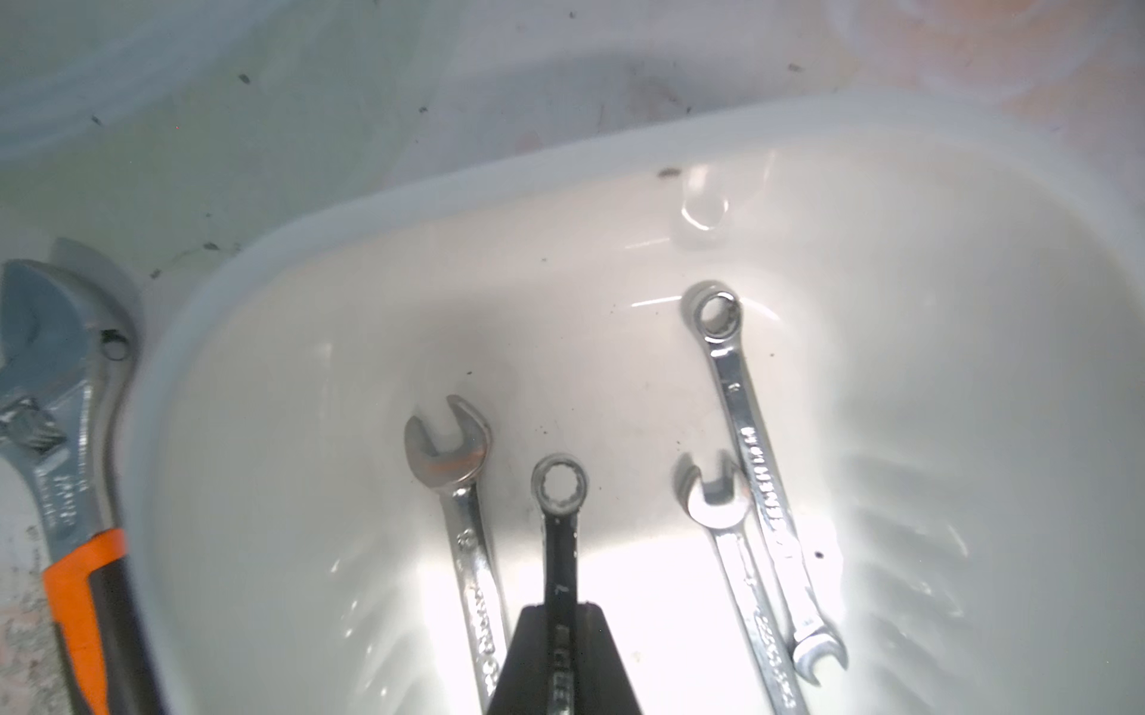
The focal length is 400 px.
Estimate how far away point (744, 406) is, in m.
0.120
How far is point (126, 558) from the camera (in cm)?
13.5
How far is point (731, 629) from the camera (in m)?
0.129
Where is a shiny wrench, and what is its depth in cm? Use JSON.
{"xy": [721, 515], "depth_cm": 12.4}
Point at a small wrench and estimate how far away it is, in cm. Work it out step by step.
Pixel: (721, 329)
Opposite edges: (707, 284), (820, 658)
Size in the image = √((820 − 707)² + (658 − 284)²) = 391 px
True size ≈ 11.7 cm
Distance = focal length × true size ÷ size in the image = 400 × 11.7 ÷ 391 = 12.0 cm
